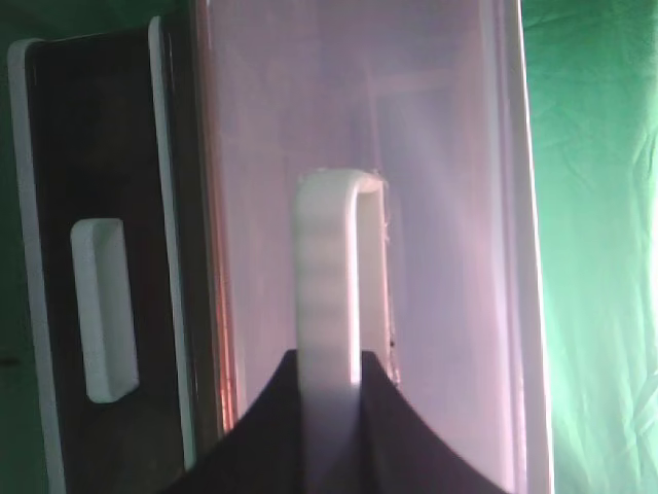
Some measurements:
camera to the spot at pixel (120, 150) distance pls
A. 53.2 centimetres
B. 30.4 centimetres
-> B
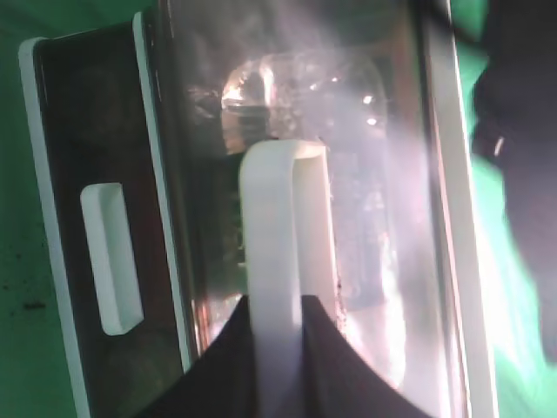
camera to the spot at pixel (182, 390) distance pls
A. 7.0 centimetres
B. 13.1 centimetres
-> A
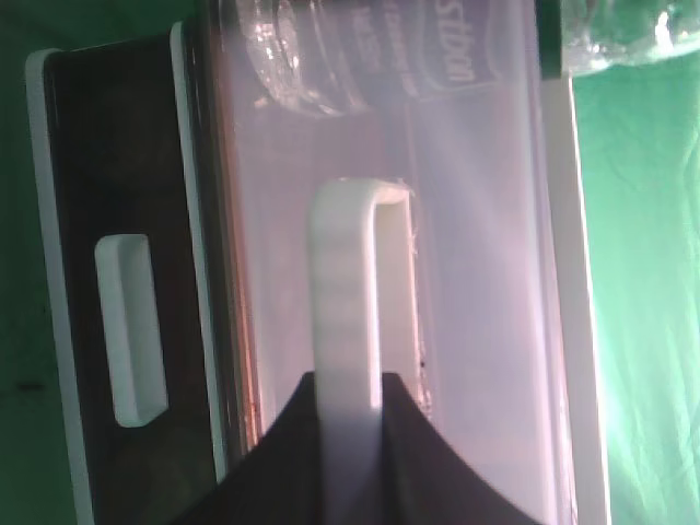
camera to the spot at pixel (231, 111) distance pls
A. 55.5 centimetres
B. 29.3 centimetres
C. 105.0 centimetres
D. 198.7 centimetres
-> B
